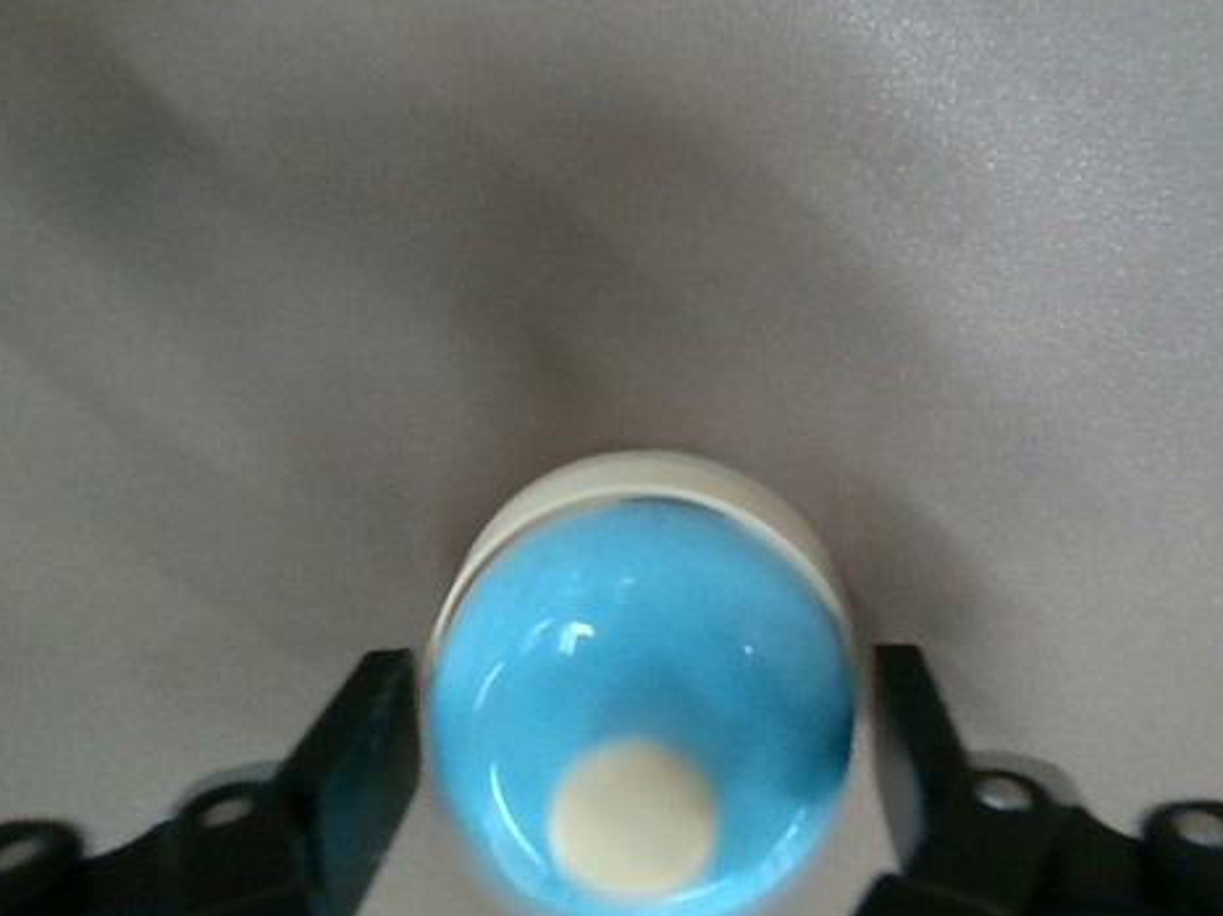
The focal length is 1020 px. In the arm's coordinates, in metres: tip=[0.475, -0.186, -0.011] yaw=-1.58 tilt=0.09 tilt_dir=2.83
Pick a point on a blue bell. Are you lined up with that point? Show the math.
Blue bell: at (646, 707)
Going straight down, the gripper lands at: (642, 683)
Error right in the image ≈ 0.005 m
Error up in the image ≈ 0.023 m, ignoring height (the point only appears below the landing spot because of the viewpoint)
Image right, in the arm's axes = (cos(yaw), sin(yaw)) = (cos(-1.58), sin(-1.58)) = (-0.009, -1.000)
Image up, in the arm's axes = (-sin(yaw), cos(yaw)) = (1.000, -0.009)
Move = error right × image right + error up × image up = 0.005 × (-0.009, -1.000) + 0.023 × (1.000, -0.009) = (0.023, -0.005) m
Target = tip + move = (0.475, -0.186) + (0.023, -0.005) = (0.498, -0.191) m
Distance to move = √(0.023² + (-0.005)²) = 0.024 m
Lined up (within 0.02 m)? 0.024 ≥ 0.02, so no
